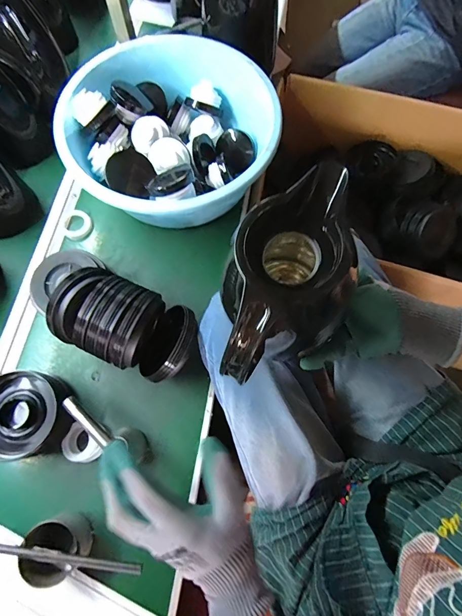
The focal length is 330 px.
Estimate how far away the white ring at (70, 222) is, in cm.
63.5
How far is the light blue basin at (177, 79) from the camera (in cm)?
61.4
